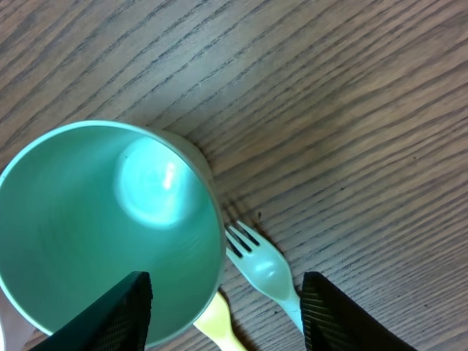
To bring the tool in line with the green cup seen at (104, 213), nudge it left.
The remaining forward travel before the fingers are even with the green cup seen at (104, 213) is seven centimetres.
